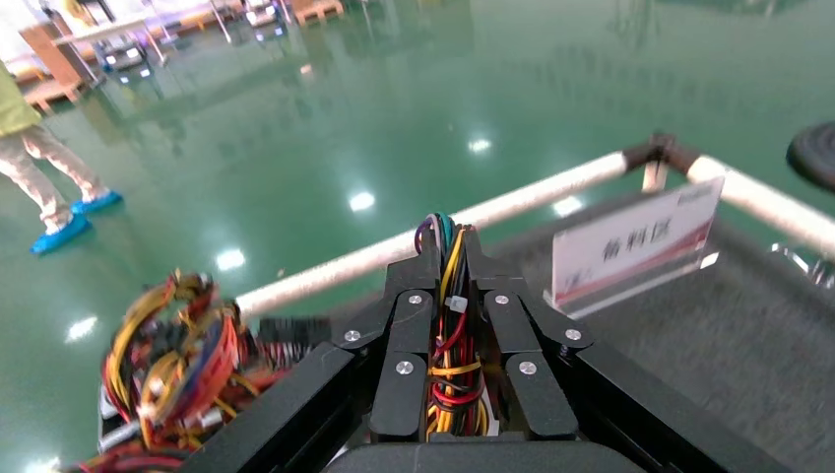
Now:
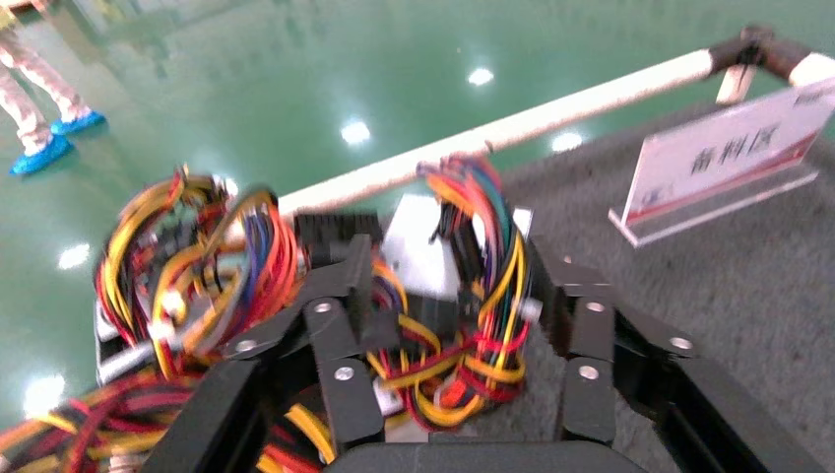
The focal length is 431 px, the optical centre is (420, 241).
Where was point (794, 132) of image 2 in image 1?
[687, 223]
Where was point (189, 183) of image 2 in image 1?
[180, 284]
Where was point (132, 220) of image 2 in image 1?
[133, 321]
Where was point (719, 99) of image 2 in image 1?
[644, 188]
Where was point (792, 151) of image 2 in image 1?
[692, 237]
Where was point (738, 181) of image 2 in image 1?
[653, 262]
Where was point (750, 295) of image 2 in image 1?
[656, 364]
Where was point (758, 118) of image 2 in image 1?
[652, 213]
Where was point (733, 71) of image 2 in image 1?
[649, 167]
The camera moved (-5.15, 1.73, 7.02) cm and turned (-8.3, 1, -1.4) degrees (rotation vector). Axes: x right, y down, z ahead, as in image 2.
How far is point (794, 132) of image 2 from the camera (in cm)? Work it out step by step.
In image 1: (687, 223)
Lens distortion: small
With the camera's turn undone = (687, 223) rotated by (8.3, -1, 1.4) degrees = (682, 167)
Shift in x = 682 - 794 = -112 px
Pixels from centre = 682 - 420 = 262 px
Depth = (focal length * move right - pixels from centre * move ahead) / shift = (431 * (-5.15) - 262 * 7.02) / (-112) = (-2219.65 - 1839.24) / (-112) = -4058.89 / (-112) = 36.2 cm
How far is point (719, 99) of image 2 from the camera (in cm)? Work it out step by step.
In image 1: (644, 188)
Lens distortion: small
With the camera's turn undone = (644, 188) rotated by (8.3, -1, 1.4) degrees = (643, 129)
Shift in x = 643 - 719 = -76 px
Pixels from centre = 643 - 420 = 223 px
Depth = (focal length * move right - pixels from centre * move ahead) / shift = (431 * (-5.15) - 223 * 7.02) / (-76) = (-2219.65 - 1565.46) / (-76) = -3785.11 / (-76) = 49.8 cm
